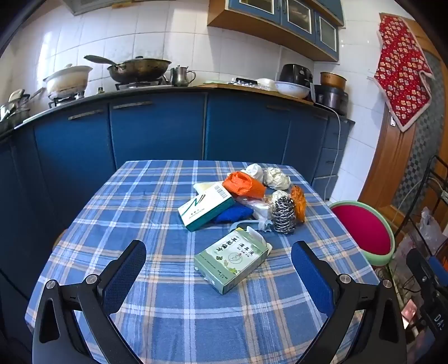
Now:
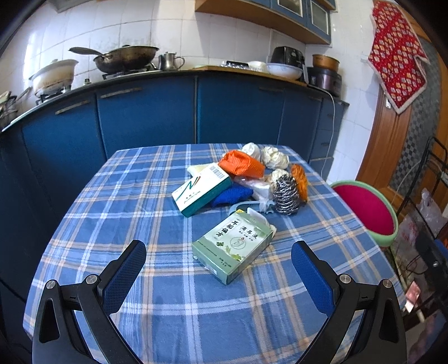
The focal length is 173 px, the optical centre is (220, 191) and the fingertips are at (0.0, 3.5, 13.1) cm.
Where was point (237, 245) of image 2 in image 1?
[235, 259]
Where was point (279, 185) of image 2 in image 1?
[277, 206]
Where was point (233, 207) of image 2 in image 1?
[233, 225]
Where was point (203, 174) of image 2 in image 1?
[208, 192]
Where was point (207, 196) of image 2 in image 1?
[210, 213]
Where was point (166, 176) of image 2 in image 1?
[173, 191]
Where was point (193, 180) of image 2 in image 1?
[198, 197]
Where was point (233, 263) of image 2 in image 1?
[230, 275]
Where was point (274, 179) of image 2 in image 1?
[273, 200]
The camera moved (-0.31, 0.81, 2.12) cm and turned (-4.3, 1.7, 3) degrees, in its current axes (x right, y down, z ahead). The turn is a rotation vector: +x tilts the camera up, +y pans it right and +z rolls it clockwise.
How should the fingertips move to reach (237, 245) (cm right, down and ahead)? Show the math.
Same point in image 1: (235, 259)
Lens distortion: small
Corrected for the turn = (235, 259) rotated by (4.3, -1.7, -3) degrees = (233, 244)
Parallax in x = 233 - 237 = -4 px, too small to triangulate
Estimated depth ≈ 17.4 cm
Right of the camera ≈ 1.8 cm
Down from the camera ≈ 5.6 cm
From the fingertips = (right, down, depth) - fingertips = (1.8, 5.6, 17.4) - (0.0, 3.5, 13.1) = (1.8, 2.1, 4.3) cm
If I closed now, would that point be between the fingertips? no
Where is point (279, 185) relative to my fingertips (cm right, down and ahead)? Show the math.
Same point in image 1: (277, 206)
Lens distortion: small
Corrected for the turn = (277, 206) rotated by (4.3, -1.7, -3) degrees = (272, 190)
Parallax in x = 272 - 279 = -7 px, too small to triangulate
Estimated depth ≈ 24.4 cm
Right of the camera ≈ 8.6 cm
Down from the camera ≈ -0.9 cm
From the fingertips = (right, down, depth) - fingertips = (8.6, -0.9, 24.4) - (0.0, 3.5, 13.1) = (8.6, -4.4, 11.3) cm
If I closed now, would that point be between the fingertips? no
